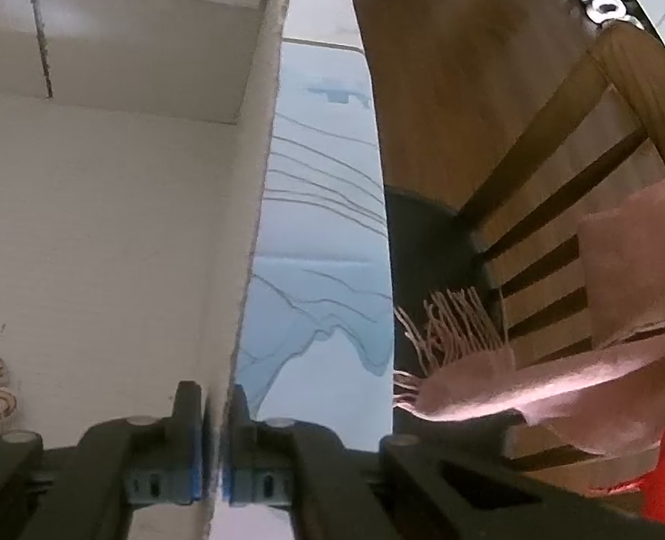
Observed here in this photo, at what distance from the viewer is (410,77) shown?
1460 mm

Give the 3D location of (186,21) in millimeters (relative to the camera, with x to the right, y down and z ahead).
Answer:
(-56, -102, 218)

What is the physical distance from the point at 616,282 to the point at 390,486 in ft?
1.76

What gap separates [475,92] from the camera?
1.50m

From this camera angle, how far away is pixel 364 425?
252 millimetres

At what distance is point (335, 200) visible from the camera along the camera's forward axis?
299 mm

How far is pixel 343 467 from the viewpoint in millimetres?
84

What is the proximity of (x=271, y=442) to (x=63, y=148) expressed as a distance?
194 mm

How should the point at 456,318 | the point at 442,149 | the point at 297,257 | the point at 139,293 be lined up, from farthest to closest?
the point at 442,149
the point at 456,318
the point at 297,257
the point at 139,293

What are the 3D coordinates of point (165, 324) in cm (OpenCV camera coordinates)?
(-6.2, 2.0, 21.1)

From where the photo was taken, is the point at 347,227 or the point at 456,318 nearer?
the point at 347,227

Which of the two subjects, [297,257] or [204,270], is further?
[297,257]

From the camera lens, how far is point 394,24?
1555 mm

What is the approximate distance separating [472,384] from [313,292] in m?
0.45

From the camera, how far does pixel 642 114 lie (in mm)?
535

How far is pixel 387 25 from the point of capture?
1.54 metres

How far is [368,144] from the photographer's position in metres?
0.32

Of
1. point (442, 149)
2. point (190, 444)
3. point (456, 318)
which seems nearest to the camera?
point (190, 444)

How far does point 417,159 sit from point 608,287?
818 mm

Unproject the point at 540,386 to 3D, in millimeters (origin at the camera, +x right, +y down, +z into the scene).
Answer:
(226, 120, 585)

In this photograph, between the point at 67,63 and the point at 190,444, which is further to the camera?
the point at 67,63

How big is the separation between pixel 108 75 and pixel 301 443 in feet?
0.68

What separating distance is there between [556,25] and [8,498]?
2144 millimetres
